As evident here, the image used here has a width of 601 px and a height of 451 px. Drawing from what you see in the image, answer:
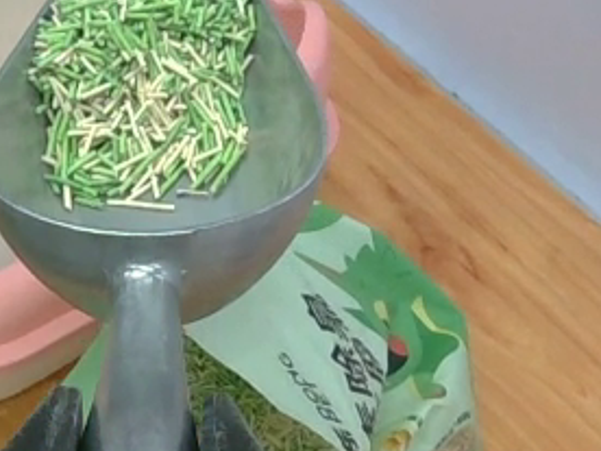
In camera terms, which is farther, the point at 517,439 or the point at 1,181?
the point at 517,439

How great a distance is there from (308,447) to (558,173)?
52.4 cm

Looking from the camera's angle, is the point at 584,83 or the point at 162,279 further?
the point at 584,83

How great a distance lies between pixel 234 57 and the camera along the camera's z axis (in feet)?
0.808

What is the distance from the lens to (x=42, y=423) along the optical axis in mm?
117

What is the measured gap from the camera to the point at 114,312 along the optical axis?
0.153 metres

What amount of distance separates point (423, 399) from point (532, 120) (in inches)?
16.88

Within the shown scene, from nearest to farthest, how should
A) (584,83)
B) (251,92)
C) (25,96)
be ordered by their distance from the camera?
(25,96) < (251,92) < (584,83)

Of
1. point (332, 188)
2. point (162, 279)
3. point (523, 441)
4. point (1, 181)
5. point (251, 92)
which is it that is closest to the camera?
point (162, 279)

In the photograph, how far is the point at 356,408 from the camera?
318 millimetres

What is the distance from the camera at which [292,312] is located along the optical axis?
343mm

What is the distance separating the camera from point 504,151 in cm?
75.7

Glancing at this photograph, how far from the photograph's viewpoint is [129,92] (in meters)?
0.232

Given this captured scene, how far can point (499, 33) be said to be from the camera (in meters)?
0.766

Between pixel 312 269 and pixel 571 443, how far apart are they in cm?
24.8

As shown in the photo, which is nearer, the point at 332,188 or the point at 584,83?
the point at 332,188

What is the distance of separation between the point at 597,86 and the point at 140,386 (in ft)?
2.144

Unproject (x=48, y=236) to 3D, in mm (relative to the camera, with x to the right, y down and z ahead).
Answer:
(-50, 2, 164)

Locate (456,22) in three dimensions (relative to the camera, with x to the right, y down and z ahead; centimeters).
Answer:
(13.4, -17.7, 79.4)

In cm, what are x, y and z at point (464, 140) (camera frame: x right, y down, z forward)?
(13.6, -7.0, 75.3)

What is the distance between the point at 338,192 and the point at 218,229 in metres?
0.503

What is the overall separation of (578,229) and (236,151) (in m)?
0.535

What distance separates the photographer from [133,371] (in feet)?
0.441
